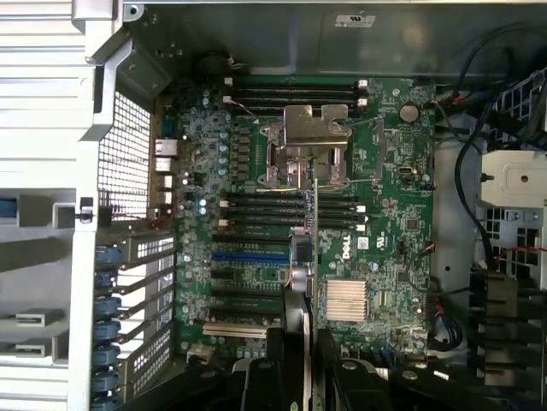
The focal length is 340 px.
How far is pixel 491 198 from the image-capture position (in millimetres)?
289

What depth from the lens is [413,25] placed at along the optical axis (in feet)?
0.904

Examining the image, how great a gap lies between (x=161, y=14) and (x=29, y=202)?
0.276 metres

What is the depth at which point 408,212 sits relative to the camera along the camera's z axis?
0.371 m

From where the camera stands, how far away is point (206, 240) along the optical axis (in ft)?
1.269

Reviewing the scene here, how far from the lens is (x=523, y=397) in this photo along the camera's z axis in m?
0.291

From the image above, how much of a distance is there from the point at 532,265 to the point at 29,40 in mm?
616

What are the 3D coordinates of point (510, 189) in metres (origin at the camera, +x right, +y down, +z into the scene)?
(0.205, -0.017, 0.286)

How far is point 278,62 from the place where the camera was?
35.8 cm

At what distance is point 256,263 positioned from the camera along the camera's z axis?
1.252 feet

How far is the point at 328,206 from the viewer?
0.374 metres

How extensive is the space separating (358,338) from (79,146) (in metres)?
0.329

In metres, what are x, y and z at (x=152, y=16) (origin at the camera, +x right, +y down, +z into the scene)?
(-0.093, -0.149, 0.257)

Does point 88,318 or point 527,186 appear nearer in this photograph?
point 88,318

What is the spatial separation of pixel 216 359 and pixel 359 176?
0.259 meters

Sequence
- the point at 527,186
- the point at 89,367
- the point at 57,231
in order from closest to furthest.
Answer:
1. the point at 89,367
2. the point at 527,186
3. the point at 57,231

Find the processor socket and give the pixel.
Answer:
(309, 145)

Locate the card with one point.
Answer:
[314,232]

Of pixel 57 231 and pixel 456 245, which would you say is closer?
pixel 456 245
